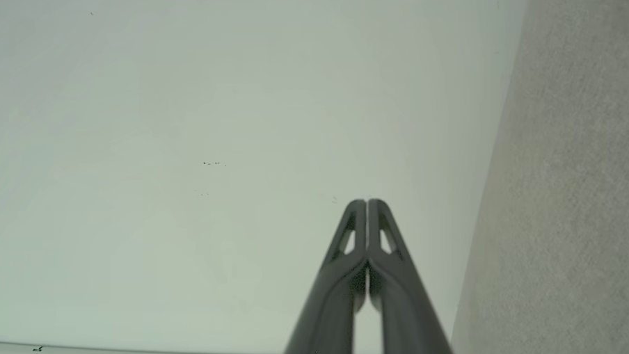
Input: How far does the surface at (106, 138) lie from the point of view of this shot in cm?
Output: The camera is separated from the surface at (106, 138) by 74.2 centimetres.
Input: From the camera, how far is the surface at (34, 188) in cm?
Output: The surface at (34, 188) is at a depth of 83.9 centimetres.
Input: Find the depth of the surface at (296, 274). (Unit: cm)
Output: The camera is separated from the surface at (296, 274) by 88.7 centimetres.
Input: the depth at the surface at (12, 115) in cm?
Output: The distance from the camera to the surface at (12, 115) is 74.3 centimetres.
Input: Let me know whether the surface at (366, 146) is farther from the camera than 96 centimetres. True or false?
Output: False.
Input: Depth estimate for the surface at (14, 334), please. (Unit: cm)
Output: The camera is separated from the surface at (14, 334) by 110.8 centimetres.
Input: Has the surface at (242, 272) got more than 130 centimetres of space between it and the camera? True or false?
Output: False.
